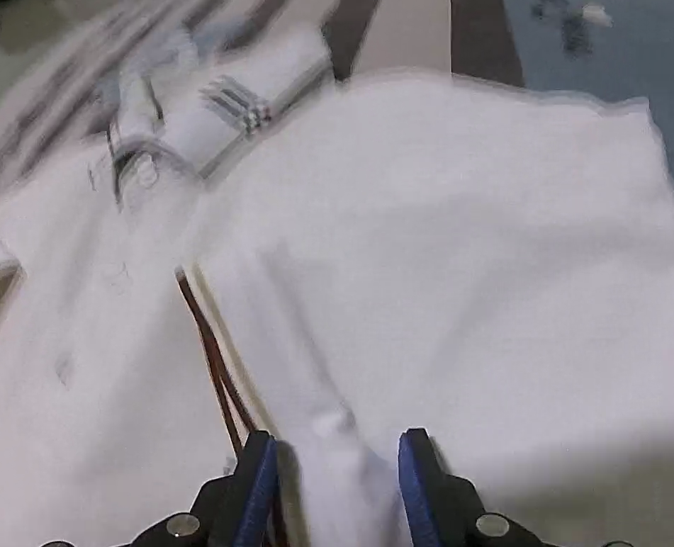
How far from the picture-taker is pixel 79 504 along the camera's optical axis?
120mm

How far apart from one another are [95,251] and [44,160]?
0.724ft

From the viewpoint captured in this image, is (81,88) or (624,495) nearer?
(624,495)

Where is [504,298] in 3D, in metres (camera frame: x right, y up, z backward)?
(0.052, -0.007, -0.128)

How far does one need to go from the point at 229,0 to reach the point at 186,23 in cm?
5.9

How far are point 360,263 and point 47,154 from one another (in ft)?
1.16

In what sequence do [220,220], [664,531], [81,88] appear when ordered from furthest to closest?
1. [81,88]
2. [220,220]
3. [664,531]

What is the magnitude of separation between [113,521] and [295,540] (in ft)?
0.22

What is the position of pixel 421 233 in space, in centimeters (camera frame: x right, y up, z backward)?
(2.9, 1.4, -14.8)

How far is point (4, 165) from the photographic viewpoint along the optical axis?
14.96 inches

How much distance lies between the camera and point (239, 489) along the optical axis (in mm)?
87

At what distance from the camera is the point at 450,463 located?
106mm

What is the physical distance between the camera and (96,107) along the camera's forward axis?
359mm

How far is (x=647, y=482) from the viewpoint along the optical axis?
0.09 meters

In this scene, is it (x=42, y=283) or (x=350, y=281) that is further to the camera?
(x=42, y=283)

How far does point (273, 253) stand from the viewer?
16.0 cm

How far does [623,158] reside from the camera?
0.491 feet

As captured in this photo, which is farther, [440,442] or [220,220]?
[220,220]

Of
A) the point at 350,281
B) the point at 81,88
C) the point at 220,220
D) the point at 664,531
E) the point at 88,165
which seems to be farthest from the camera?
the point at 81,88

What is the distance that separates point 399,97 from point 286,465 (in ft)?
0.57

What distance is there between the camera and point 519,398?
111 mm

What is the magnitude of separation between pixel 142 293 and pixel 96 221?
0.267ft

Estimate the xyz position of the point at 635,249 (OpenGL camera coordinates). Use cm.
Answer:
(10.2, 1.1, -12.5)
